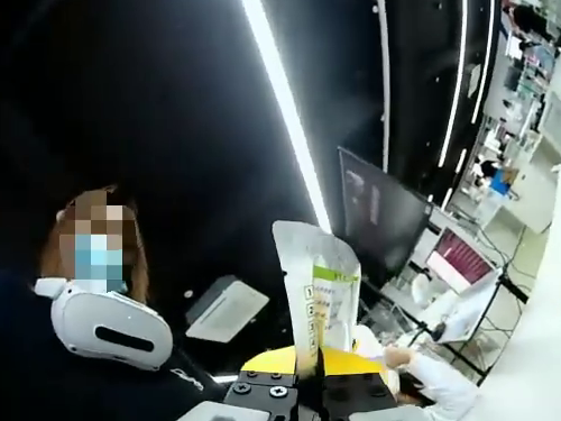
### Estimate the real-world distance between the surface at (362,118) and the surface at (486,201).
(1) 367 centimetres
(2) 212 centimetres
2

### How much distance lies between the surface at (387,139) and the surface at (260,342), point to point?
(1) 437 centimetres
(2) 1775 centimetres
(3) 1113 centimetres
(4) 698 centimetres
1

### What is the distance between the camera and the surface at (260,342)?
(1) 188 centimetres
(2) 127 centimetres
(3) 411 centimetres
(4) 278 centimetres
3

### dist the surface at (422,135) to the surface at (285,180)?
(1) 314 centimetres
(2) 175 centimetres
1

